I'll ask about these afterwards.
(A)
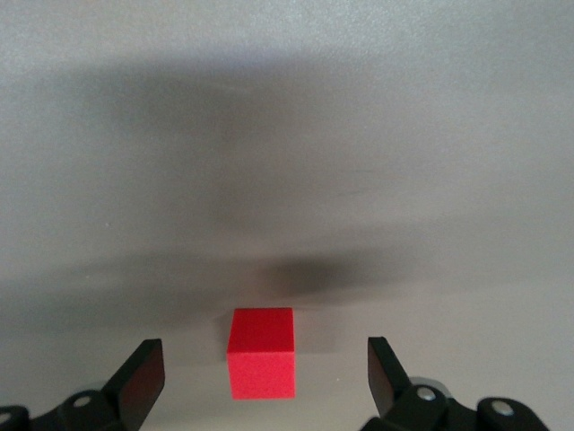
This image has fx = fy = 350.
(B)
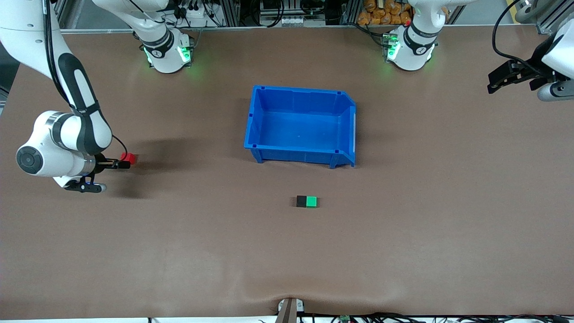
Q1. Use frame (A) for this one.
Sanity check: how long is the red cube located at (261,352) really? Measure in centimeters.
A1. 4.8

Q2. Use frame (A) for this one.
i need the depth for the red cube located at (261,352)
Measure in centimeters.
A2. 17.8

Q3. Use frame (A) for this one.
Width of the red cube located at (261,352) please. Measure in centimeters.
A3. 3.4

